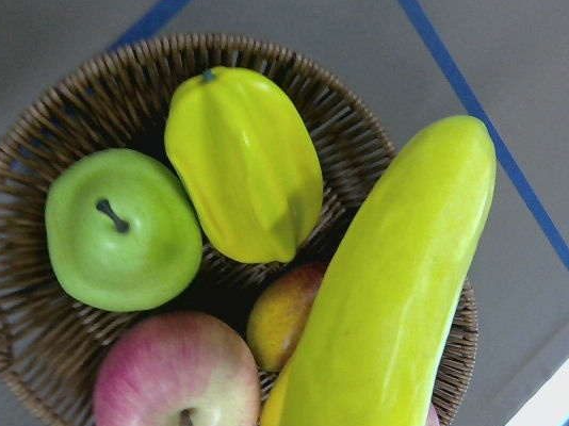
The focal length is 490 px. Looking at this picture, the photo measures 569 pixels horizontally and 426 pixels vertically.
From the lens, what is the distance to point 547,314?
39.0 centimetres

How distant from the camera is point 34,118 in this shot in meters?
0.216

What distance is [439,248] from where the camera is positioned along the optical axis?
16.6cm

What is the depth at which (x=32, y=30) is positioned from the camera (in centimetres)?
24.4

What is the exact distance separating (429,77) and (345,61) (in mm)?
59

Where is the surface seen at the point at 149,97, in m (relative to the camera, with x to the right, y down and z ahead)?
(-0.065, -0.056, 0.241)

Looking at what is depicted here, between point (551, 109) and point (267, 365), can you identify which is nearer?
point (267, 365)

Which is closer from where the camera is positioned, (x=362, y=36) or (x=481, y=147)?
(x=481, y=147)

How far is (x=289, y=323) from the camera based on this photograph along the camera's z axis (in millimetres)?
249

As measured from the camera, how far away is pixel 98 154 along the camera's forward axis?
22.8cm

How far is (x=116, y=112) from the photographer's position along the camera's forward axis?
240 millimetres

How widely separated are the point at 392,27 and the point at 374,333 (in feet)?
0.683

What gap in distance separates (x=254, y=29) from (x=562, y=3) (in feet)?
0.695

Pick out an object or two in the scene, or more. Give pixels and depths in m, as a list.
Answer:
- banana [381,317]: 0.158 m
- basket [19,317]: 0.252 m

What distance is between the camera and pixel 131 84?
9.16 inches

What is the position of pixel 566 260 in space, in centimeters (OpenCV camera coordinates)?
(22.2, 3.7, 38.2)

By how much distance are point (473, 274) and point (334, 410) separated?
24.2 centimetres

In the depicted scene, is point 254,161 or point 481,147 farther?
point 254,161
